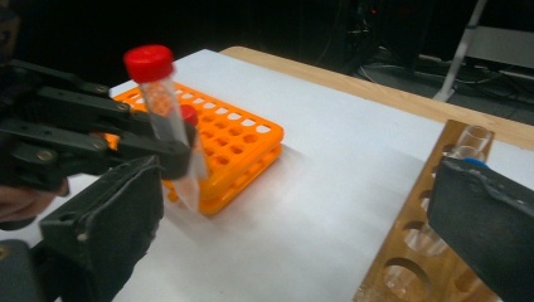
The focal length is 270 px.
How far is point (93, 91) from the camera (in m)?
0.17
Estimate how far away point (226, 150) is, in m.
0.28
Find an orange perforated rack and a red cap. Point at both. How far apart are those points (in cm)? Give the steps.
Orange perforated rack: pixel (242, 137), depth ≈ 29.7 cm
Red cap: pixel (147, 59), depth ≈ 12.3 cm
Gap across the image ≈ 3.9 cm
Depth gap = 29.7 - 12.3 = 17.4 cm
Straight-line distance = √(gap across the image² + depth gap²) = √(3.9² + 17.4²) = 17.8 cm
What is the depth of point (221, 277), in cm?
23.0
